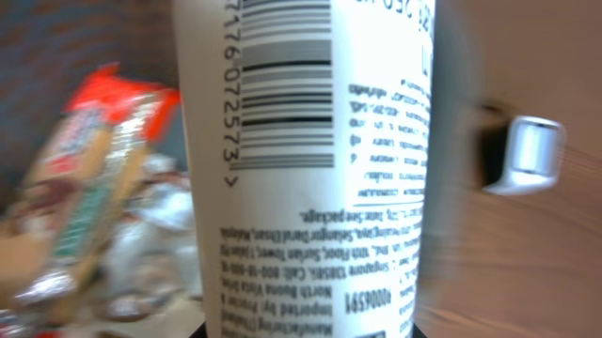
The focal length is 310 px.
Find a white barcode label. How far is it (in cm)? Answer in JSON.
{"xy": [283, 64], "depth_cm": 6.0}
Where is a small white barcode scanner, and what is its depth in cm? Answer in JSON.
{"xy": [523, 146], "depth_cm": 48.6}
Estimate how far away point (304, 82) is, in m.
0.06
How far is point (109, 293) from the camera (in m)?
0.28
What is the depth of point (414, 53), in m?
0.07
